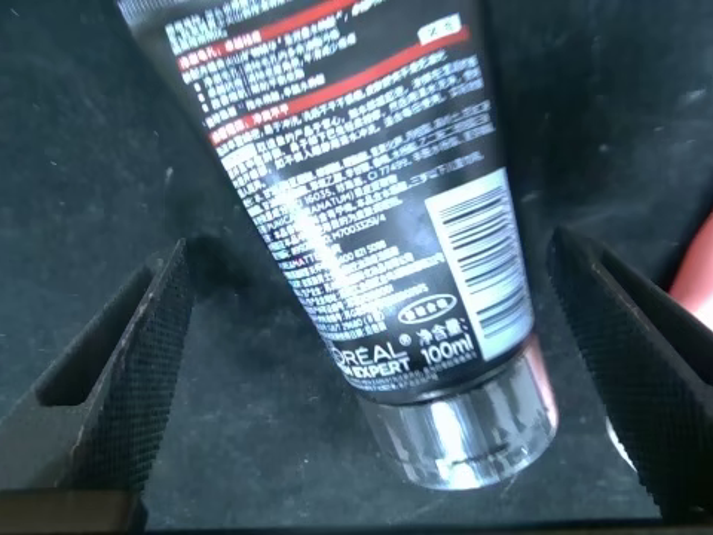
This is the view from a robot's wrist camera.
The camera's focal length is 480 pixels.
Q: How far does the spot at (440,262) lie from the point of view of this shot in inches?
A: approximately 3.8 inches
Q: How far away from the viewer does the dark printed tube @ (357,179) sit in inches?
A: approximately 3.7 inches
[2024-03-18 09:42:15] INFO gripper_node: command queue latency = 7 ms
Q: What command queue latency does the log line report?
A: 7 ms
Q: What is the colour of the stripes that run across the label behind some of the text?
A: Red
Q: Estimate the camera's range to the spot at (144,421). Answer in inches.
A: approximately 3.5 inches
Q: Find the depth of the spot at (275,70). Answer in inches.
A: approximately 3.5 inches
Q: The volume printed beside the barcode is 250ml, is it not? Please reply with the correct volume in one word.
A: 100ml
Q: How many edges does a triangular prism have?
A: Nine edges
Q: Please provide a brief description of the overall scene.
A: A squeeze tube covered in printed text lies on a dark, scuffed surface, with its shiny cap towards the bottom of the view. Dark gripper fingers are visible on the left and right, and part of a reddish object appears at the right edge.
